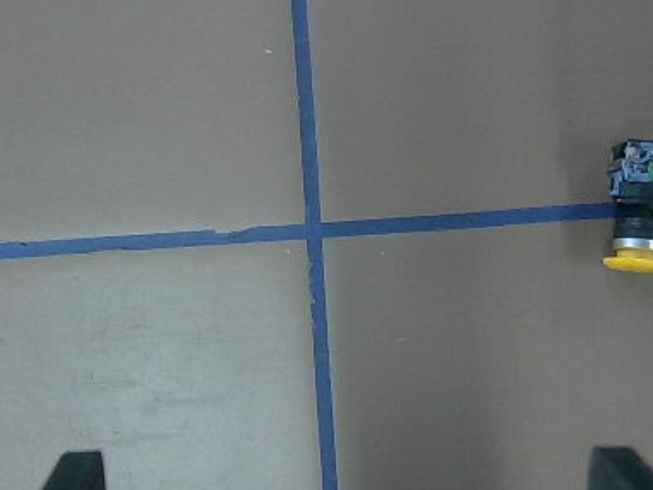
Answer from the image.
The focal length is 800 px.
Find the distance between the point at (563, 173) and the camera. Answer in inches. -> 20.4 in.
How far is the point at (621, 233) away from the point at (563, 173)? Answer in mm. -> 53 mm.
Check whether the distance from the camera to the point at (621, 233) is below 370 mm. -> No.
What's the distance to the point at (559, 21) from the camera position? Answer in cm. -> 51.8 cm.
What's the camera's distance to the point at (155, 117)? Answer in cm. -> 51.1 cm.
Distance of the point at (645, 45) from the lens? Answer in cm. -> 52.0 cm.
